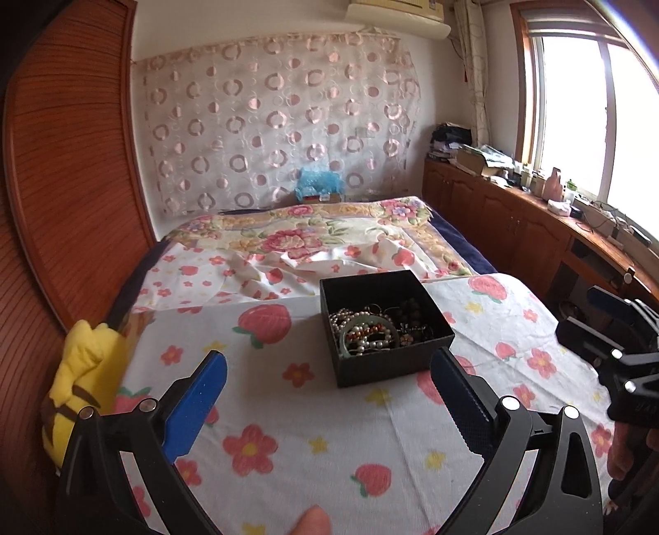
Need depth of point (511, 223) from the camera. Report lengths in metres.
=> Approx. 1.227m
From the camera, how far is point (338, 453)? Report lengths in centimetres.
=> Approx. 19.6cm
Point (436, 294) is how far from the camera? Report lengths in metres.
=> Approx. 0.383m
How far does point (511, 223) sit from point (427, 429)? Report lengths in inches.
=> Approx. 59.9in
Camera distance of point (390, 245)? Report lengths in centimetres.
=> Approx. 87.1cm
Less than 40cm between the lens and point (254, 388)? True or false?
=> True
